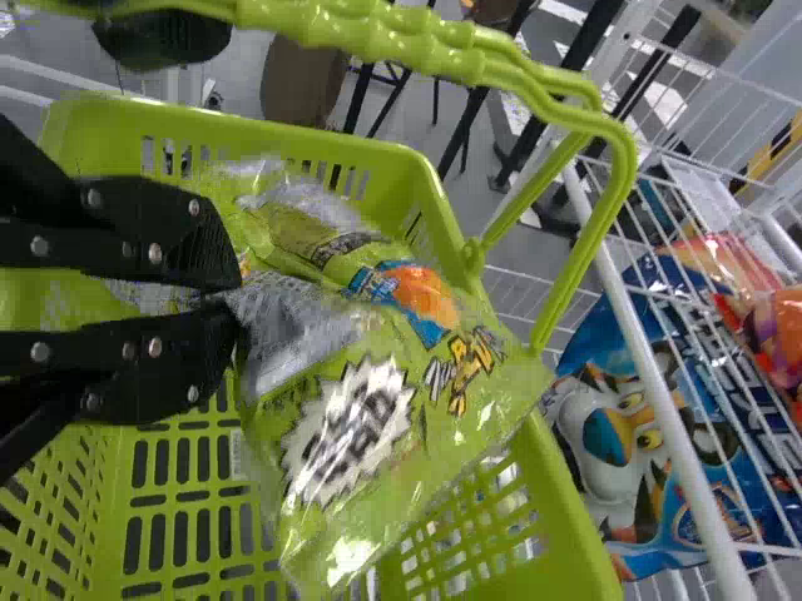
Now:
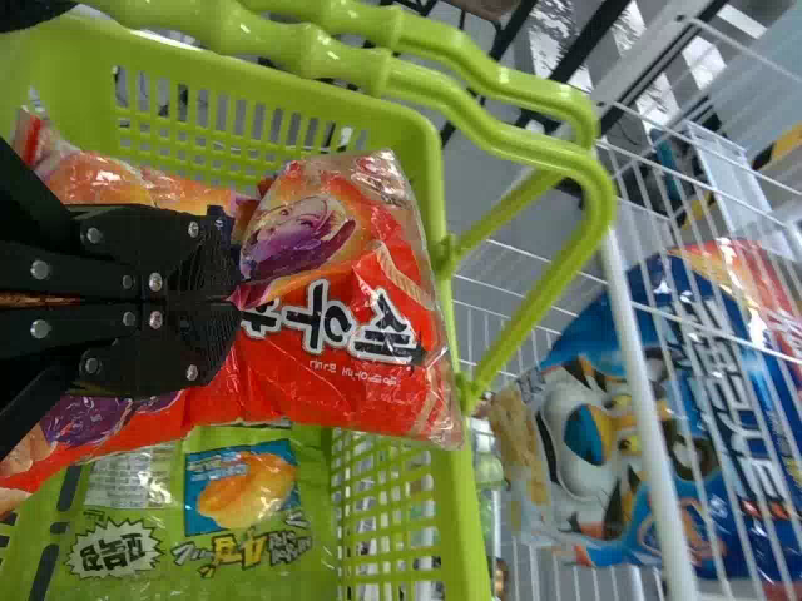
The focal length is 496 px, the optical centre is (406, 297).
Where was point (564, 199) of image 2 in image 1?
[554, 243]
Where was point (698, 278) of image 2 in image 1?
[689, 271]
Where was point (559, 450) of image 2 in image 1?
[580, 458]
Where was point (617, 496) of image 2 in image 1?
[644, 494]
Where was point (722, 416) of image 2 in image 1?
[735, 397]
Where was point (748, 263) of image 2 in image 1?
[734, 254]
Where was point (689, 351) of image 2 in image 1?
[693, 339]
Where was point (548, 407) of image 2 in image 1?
[563, 417]
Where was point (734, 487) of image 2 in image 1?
[761, 465]
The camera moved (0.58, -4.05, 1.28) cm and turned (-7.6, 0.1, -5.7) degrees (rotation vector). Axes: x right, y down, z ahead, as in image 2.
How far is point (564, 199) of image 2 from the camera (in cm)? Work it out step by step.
Same point in image 1: (554, 243)
Lens distortion: small
Without the rotation = (554, 243) rotated by (7.6, -0.1, 5.7) degrees = (564, 191)
Shift in y = 191 - 199 = -8 px, too small to triangulate
Depth ≈ 211.4 cm
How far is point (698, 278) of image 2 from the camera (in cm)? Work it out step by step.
Same point in image 1: (689, 271)
Lens distortion: small
Without the rotation = (689, 271) rotated by (7.6, -0.1, 5.7) degrees = (696, 233)
Shift in y = 233 - 278 = -45 px
Pixels from centre = 233 - 297 = -64 px
Depth = (focal length * move down - pixels from centre * move ahead) / shift = (496 * (-4.05) - (-64) * 1.28) / (-45) = (-2008.8 - (-81.92)) / (-45) = -1926.88 / (-45) = 42.8 cm
